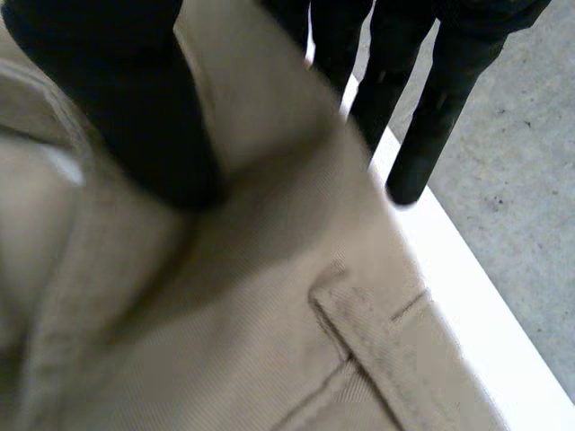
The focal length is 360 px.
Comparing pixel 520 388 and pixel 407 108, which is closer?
pixel 520 388

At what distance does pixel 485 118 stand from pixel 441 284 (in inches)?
11.31

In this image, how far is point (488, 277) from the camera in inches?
21.98

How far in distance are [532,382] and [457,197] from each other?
0.279 meters

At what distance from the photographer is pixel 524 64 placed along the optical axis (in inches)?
20.14

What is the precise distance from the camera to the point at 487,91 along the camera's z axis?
547mm

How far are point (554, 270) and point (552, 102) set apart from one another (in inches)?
9.34

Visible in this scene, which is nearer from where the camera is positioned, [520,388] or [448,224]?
[520,388]

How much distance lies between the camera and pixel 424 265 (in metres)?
0.439

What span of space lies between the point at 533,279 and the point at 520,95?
27.3 centimetres

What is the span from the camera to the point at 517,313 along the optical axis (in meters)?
0.535

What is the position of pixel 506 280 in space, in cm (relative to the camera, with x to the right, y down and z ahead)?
(34.4, 10.6, 54.4)

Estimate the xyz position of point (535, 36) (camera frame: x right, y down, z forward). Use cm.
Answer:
(36.1, -25.4, 50.5)

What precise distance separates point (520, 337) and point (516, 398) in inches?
5.39

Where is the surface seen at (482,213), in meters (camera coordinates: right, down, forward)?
(0.316, 0.001, 0.559)

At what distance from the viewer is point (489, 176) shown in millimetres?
549

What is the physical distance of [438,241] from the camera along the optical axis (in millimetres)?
512

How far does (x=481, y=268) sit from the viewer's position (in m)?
0.558

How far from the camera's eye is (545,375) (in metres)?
0.483
